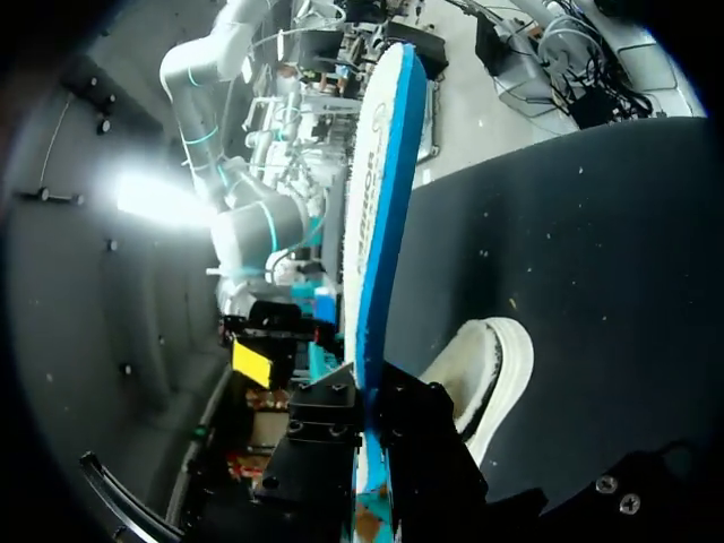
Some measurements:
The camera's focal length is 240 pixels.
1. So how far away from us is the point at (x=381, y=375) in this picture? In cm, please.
9.3 cm
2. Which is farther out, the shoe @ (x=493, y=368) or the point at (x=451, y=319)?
The point at (x=451, y=319)
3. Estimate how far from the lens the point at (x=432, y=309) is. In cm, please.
34.6 cm
